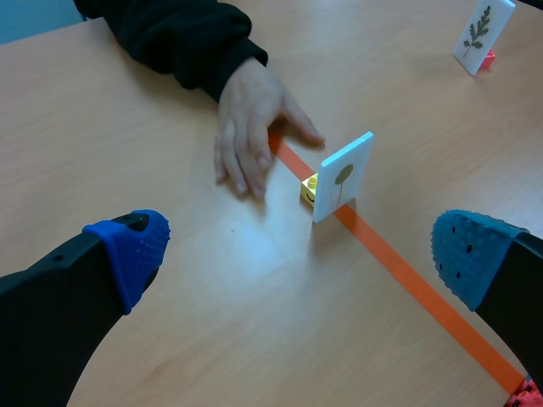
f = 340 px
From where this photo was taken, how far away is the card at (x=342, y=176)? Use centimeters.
Approximately 28.3 cm.
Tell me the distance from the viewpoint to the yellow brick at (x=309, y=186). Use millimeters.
Looks like 320 mm.
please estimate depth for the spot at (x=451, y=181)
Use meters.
Somewhere near 0.346 m.
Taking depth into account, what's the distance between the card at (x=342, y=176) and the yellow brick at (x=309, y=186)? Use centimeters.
The distance is about 4.4 cm.
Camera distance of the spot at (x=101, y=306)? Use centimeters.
8.4 cm from the camera.
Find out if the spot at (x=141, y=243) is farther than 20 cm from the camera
No
